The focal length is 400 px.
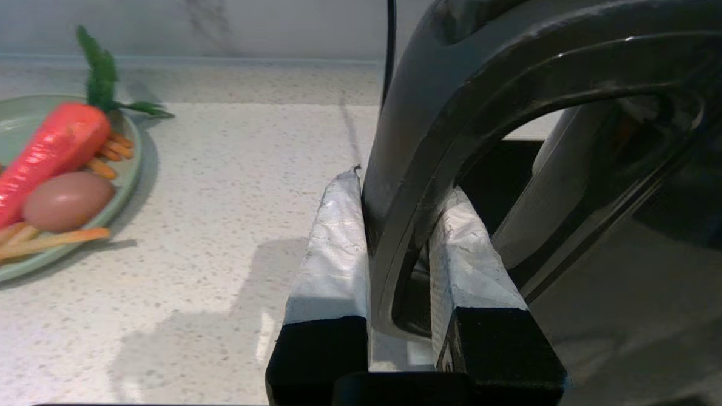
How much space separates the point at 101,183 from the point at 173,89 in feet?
0.487

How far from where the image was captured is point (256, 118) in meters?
0.415

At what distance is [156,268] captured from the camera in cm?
29.8

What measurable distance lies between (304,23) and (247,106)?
4.22 inches

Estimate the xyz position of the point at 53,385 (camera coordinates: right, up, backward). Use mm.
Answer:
(-194, -115, -242)

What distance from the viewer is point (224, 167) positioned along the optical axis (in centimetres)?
36.9

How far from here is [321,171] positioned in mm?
376

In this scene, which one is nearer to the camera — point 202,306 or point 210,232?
point 202,306

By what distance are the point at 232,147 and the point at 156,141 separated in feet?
0.247

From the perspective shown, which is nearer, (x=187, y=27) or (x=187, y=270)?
(x=187, y=270)

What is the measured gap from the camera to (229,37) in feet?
1.249

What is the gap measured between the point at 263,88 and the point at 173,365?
281 millimetres

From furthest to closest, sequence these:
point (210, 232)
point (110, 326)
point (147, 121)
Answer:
point (147, 121) > point (210, 232) > point (110, 326)

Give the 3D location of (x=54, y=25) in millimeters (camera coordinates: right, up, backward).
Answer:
(-276, 160, -346)

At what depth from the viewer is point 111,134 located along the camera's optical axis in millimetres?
355

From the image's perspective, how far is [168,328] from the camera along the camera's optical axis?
0.889ft

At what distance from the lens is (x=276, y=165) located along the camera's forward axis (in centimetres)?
37.5

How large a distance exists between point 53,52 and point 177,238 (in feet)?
0.752

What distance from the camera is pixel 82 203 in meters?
0.289

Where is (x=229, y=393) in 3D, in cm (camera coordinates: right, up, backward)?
(-8.5, -12.2, -24.8)

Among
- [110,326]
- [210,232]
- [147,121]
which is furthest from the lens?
[147,121]

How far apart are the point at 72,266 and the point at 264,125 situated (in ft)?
0.689

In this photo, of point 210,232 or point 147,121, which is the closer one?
point 210,232
